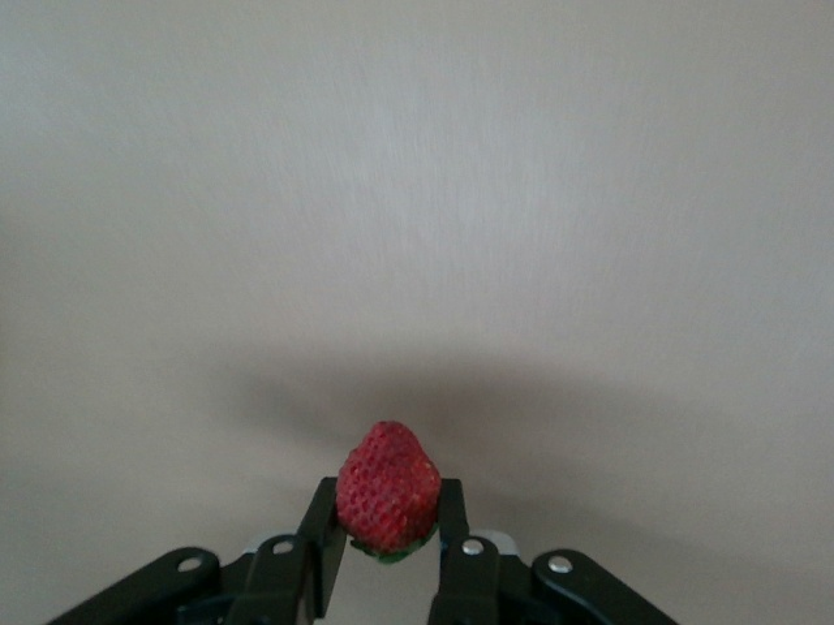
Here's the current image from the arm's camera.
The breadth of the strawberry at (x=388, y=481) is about 31 millimeters.
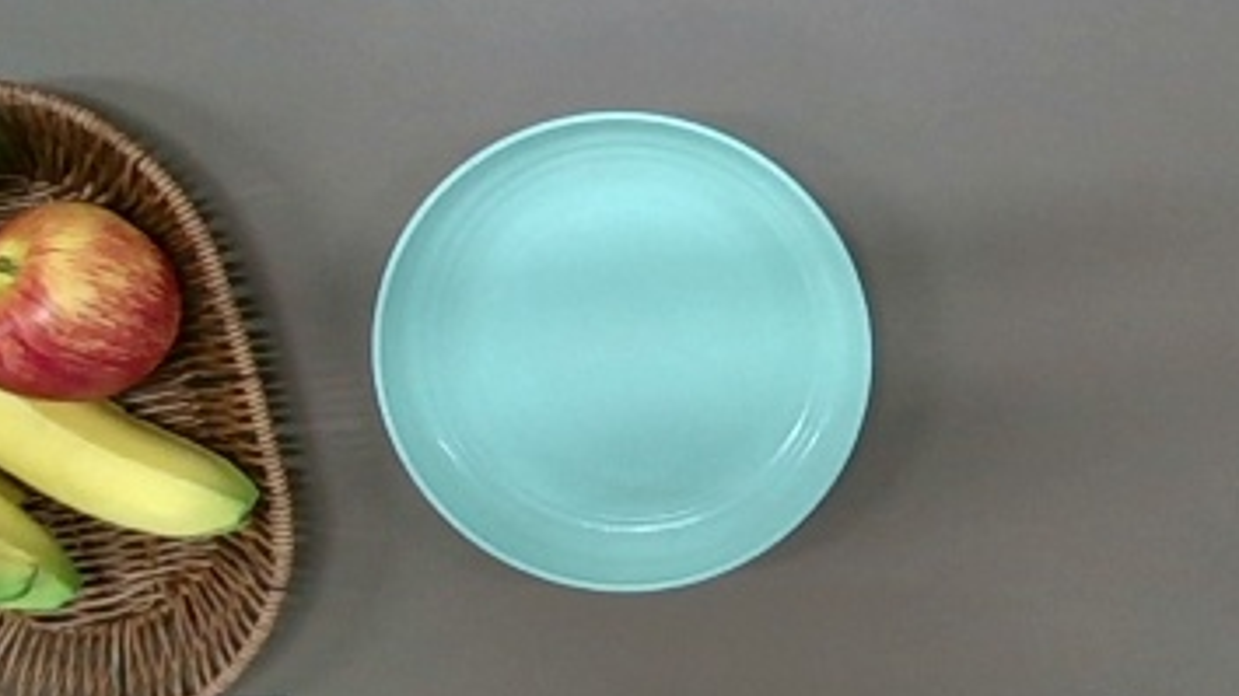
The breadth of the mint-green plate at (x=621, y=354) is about 199 millimeters.
